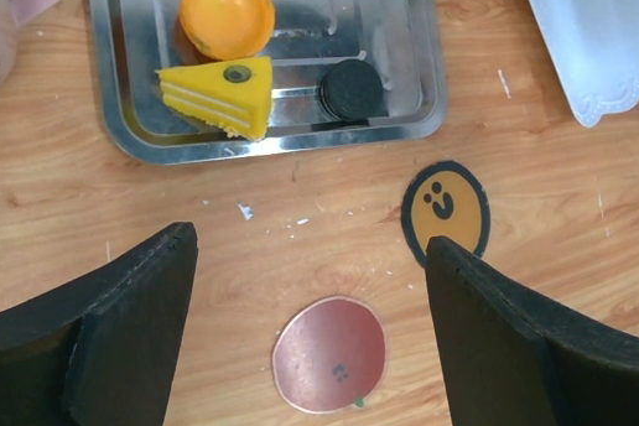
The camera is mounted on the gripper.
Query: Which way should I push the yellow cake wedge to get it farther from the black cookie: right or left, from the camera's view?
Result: left
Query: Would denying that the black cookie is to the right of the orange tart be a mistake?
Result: yes
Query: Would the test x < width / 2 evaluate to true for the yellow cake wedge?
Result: yes
